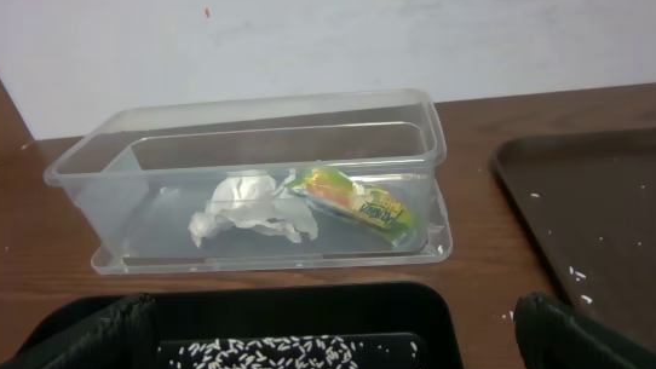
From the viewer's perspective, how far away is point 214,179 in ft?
0.96

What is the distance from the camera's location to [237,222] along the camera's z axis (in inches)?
12.71

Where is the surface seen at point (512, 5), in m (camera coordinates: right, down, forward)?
(0.251, -0.244, 0.521)

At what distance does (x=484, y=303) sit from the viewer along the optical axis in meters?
0.29

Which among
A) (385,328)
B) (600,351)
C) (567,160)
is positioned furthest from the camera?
(567,160)

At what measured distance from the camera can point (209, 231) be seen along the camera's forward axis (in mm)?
335

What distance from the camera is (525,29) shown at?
1.760 feet

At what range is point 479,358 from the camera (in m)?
0.25

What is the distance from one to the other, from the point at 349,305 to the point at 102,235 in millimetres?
231

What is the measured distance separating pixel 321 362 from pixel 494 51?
19.30 inches

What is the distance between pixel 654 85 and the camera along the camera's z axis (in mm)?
556

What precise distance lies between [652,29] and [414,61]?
335 millimetres

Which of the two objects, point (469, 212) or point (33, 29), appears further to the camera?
point (33, 29)

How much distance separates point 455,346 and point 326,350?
0.09 metres

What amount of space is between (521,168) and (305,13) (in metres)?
0.34

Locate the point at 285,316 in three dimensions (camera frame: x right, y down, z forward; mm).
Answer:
(-30, 91, 274)

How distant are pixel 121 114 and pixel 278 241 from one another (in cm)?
22.1

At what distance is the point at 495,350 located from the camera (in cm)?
25.5

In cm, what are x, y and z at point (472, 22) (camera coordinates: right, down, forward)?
(20.1, -22.5, 53.4)

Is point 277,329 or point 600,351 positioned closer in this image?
point 600,351

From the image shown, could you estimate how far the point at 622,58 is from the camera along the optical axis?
554 mm

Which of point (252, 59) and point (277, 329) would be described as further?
point (252, 59)

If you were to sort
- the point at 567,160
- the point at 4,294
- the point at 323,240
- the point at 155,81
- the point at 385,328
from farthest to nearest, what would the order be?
the point at 155,81 > the point at 567,160 > the point at 4,294 > the point at 323,240 > the point at 385,328
